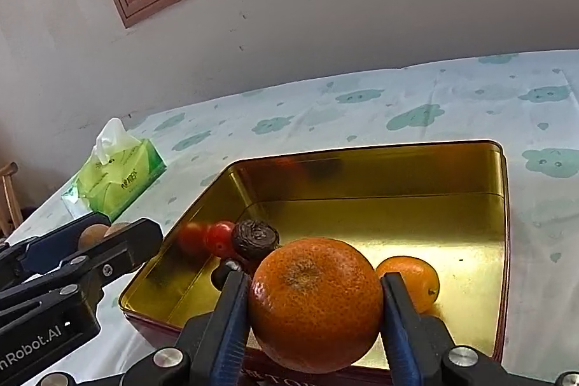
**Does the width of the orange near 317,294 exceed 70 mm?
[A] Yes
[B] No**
B

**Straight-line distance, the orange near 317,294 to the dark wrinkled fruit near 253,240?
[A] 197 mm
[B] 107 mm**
A

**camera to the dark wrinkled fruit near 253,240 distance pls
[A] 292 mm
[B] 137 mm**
A

